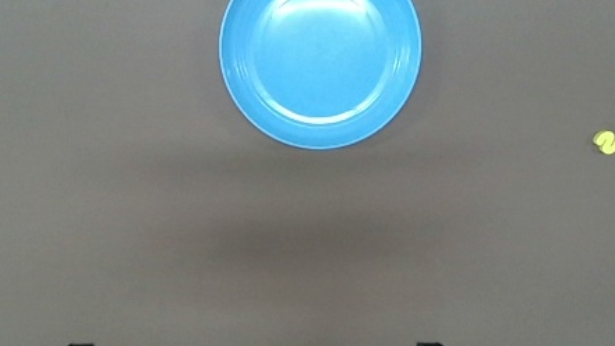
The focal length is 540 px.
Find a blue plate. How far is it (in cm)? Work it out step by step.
Position in the image: (320, 39)
Endpoints: (219, 47), (420, 47)
Span in pixels = 420 − 219 = 201 px
Real span ≈ 19.6 cm
Depth = focal length × real span / span in pixels = 540 × 19.6 / 201 = 52.7 cm
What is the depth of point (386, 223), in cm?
58.8
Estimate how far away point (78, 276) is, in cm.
61.7
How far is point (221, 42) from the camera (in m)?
0.529
